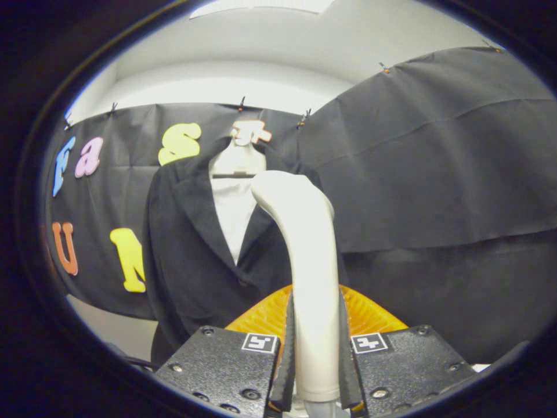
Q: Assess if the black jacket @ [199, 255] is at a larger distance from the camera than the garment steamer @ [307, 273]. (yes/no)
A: Yes
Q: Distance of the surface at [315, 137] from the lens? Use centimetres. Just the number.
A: 81.6
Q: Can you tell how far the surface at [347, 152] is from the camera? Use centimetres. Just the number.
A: 62.6
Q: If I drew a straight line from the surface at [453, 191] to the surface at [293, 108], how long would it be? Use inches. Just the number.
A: 39.9
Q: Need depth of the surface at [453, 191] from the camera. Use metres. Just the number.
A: 0.302
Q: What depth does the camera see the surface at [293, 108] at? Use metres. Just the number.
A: 1.004
